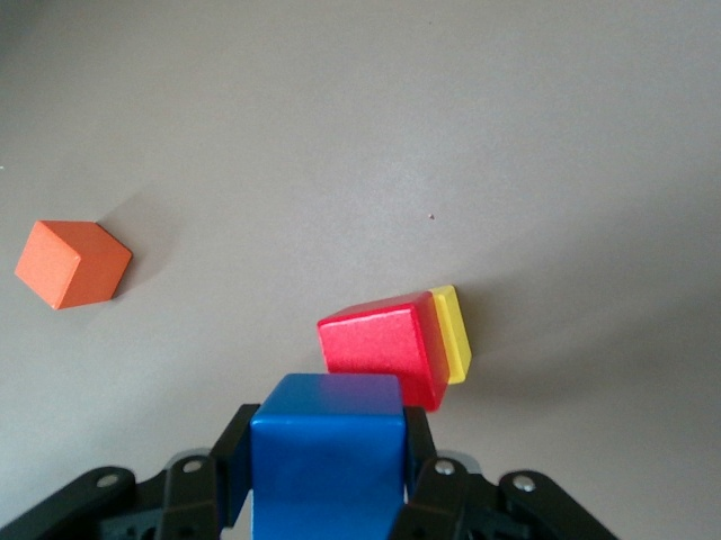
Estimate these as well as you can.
Distance of the blue block at 326,450 from the lens? Use inches. Tell me briefly.
It's 5.3 in away.

In this image, which is closer: the red block at 383,343 or the surface at 330,165? Tell me briefly.
The red block at 383,343 is in front.

Of the surface at 238,457 and the surface at 194,435, is the latter farther from the camera? Yes or no?
yes

camera to the surface at 275,207 distance pls
Use inches. Tell me briefly.
Around 12.4 in.

Give me the range from the camera to the surface at 326,394. Use inches. Tell me briefly.
Roughly 6.2 in.

distance camera the surface at 112,285
Use inches. Tell me briefly.
Estimated at 13.9 in.

What is the depth value of the surface at 288,17? Use inches. Tell me briefly.
11.9 in, roughly.

dist the blue block at 326,450 to the surface at 194,435? Use inches. Tell me briefly.
Best guess: 10.5 in.

